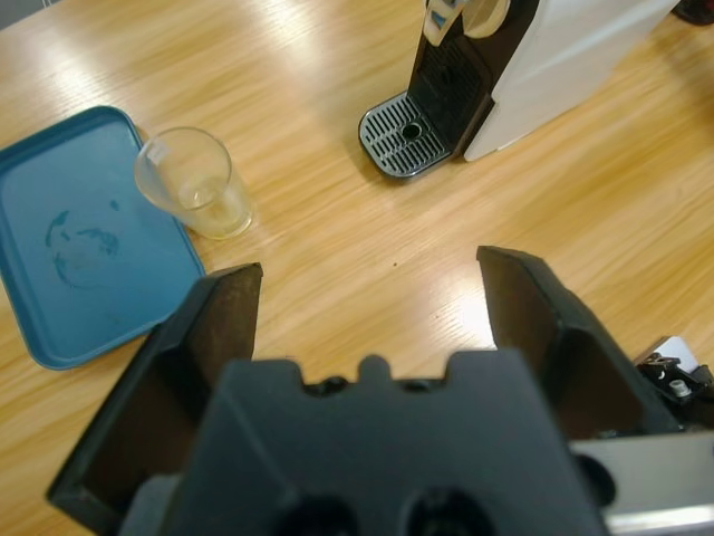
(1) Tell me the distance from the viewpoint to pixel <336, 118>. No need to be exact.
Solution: 37 cm
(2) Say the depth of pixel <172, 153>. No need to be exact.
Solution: 28 cm
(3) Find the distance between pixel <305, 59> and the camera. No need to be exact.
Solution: 37 cm
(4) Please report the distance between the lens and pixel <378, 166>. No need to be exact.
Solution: 34 cm
